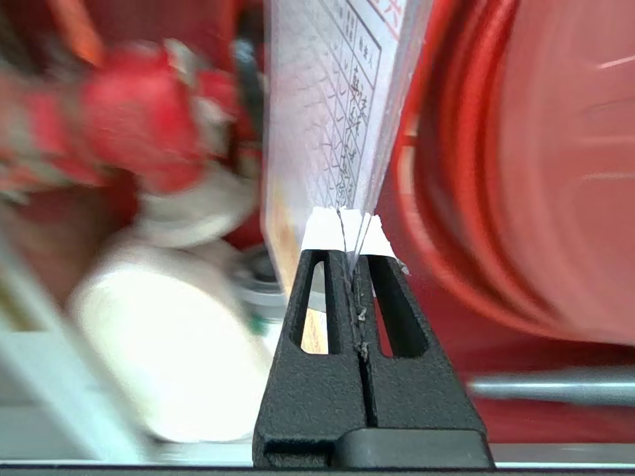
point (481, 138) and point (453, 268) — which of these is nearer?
point (481, 138)

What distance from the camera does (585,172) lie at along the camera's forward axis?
27.6 cm

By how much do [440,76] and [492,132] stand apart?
2.40 inches

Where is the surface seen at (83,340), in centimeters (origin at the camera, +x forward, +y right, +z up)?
(43.6, -24.4, -10.7)

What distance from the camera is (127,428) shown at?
1.610 feet

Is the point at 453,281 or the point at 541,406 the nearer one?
the point at 453,281

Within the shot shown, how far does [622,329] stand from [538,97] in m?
0.205

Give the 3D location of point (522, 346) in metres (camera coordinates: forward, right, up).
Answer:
(0.561, 0.267, -0.142)

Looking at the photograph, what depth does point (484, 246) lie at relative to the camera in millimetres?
322

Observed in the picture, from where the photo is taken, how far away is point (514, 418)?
0.511m

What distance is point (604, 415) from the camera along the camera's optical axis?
489 millimetres

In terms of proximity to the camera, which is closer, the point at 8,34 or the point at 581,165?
the point at 581,165

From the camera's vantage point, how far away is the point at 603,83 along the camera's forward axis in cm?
25.2

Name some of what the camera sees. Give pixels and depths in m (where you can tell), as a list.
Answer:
- valve [145,125]: 0.319 m
- inspection card [331,112]

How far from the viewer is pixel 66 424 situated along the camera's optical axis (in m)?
0.502

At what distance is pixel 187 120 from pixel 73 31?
0.095 meters

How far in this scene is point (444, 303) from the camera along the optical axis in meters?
0.540

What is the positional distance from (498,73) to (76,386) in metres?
0.492
